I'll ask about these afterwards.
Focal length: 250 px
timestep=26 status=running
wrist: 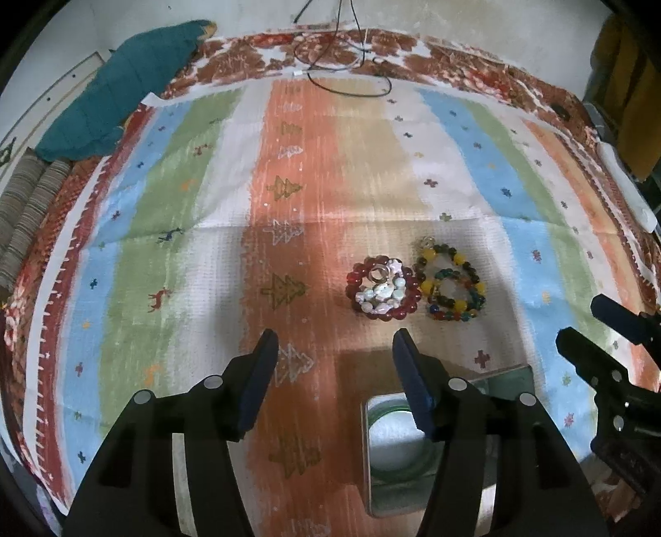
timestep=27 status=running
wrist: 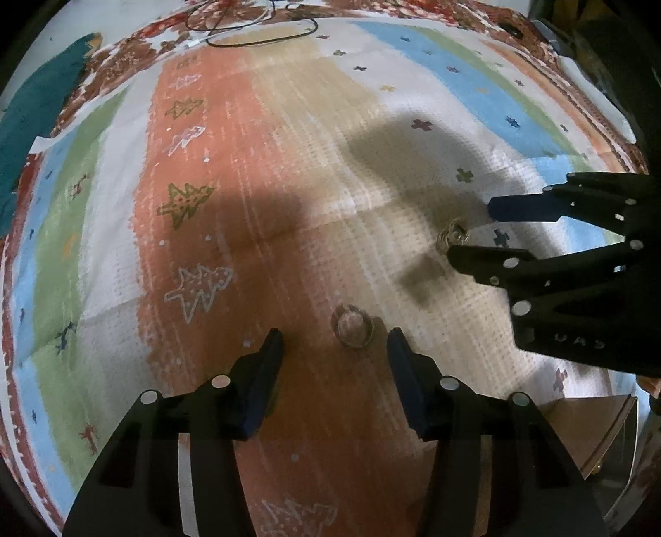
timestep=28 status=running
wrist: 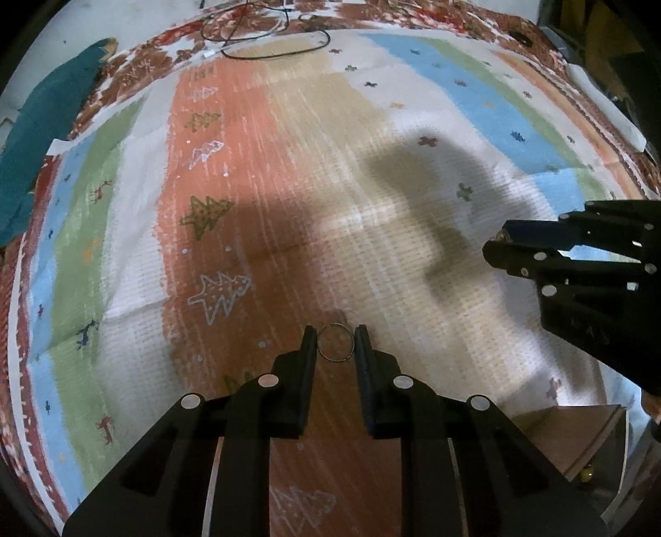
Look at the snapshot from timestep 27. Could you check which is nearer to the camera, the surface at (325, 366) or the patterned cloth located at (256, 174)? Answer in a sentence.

Checking the surface at (325, 366) against the patterned cloth located at (256, 174), the one with less depth is the surface at (325, 366).

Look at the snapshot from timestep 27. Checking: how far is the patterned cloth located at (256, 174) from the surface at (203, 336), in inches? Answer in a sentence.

In the real scene, the patterned cloth located at (256, 174) and the surface at (203, 336) are separated by 4.2 inches, point to point.

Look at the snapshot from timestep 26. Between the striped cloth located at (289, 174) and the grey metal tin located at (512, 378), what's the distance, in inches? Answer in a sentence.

The real-world distance between the striped cloth located at (289, 174) and the grey metal tin located at (512, 378) is approximately 12.9 inches.

